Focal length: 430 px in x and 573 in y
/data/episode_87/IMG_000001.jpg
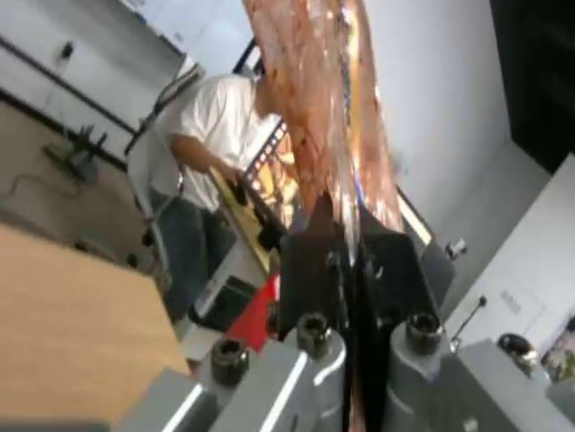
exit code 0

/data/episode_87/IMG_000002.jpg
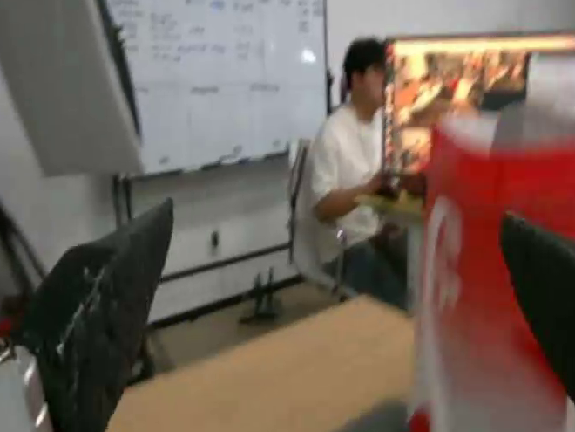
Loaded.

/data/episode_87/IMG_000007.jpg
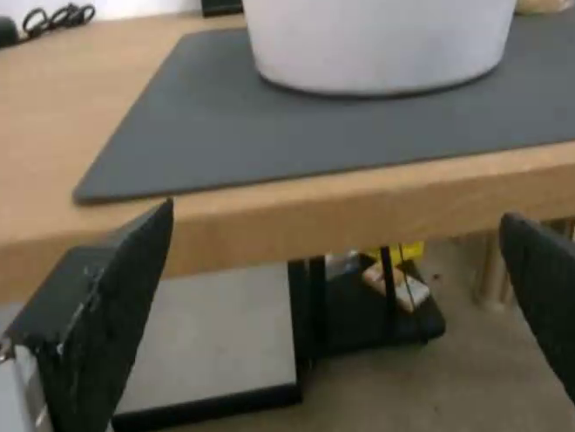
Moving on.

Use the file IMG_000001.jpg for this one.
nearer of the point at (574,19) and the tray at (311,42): The tray at (311,42)
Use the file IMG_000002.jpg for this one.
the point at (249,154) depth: 3.05 metres
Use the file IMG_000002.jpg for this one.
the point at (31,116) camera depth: 1.54 metres
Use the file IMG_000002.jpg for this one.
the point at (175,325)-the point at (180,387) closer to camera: The point at (180,387)
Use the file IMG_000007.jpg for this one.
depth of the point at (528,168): 0.18 metres
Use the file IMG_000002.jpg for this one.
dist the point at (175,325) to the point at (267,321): 0.64 metres
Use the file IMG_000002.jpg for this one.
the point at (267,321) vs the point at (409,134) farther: The point at (267,321)
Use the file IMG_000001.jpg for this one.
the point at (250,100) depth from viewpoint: 2.07 metres
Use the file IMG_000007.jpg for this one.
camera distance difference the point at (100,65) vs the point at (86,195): 0.25 metres
